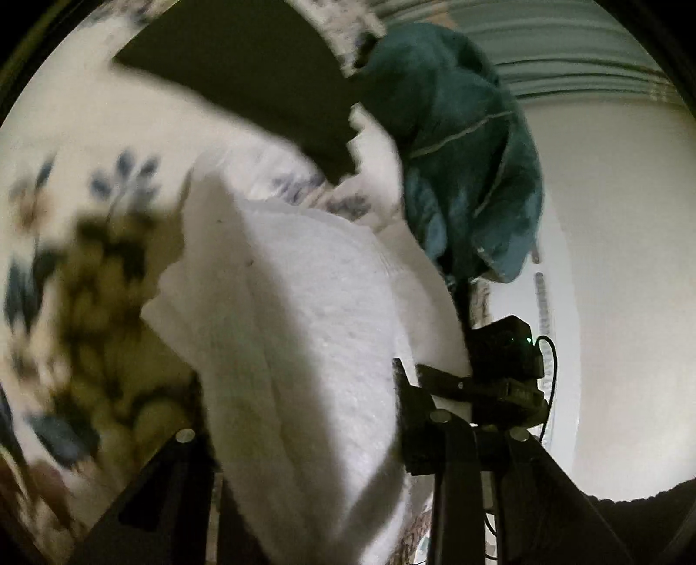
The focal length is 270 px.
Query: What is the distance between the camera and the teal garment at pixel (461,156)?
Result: Roughly 479 mm
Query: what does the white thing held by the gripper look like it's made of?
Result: soft cloth
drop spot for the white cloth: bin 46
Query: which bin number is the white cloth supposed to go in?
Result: bin 46
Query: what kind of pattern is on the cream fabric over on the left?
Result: a floral print
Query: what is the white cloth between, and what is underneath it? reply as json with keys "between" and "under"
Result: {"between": "the gripper's jaws", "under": "patterned fabric"}
